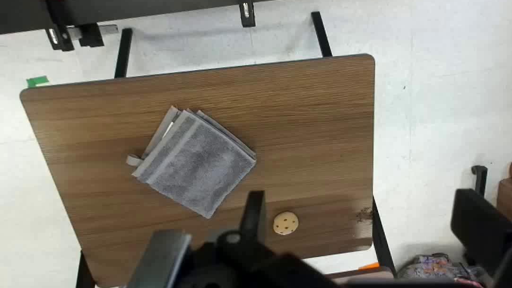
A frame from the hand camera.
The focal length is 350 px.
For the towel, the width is 18 cm.
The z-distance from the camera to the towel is 66 cm.
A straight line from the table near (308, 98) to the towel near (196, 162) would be 24 cm long.
